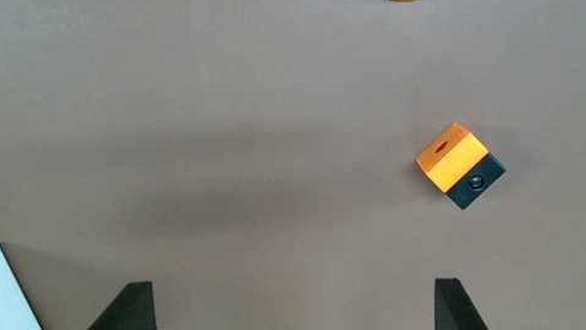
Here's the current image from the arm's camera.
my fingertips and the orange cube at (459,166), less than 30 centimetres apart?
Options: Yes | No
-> No
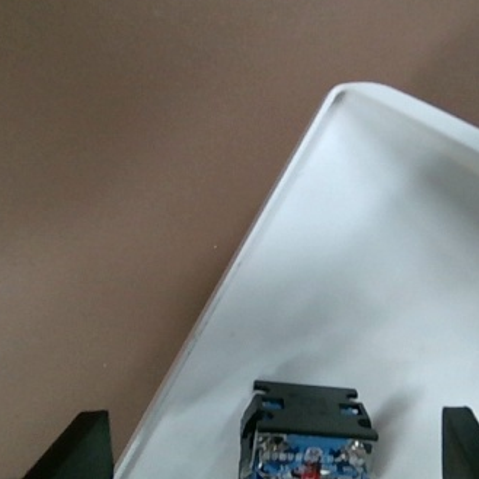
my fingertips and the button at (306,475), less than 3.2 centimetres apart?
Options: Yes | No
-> Yes
